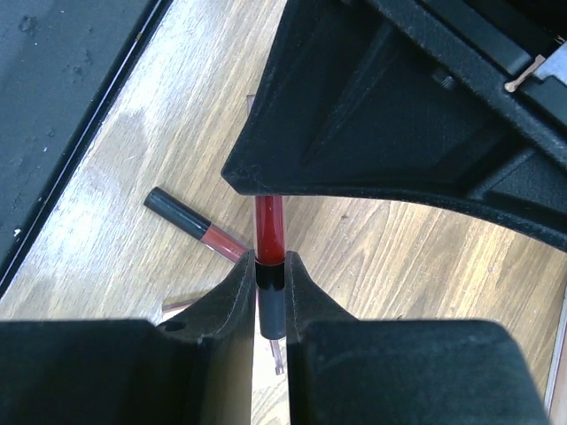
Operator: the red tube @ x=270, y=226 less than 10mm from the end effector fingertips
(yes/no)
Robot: no
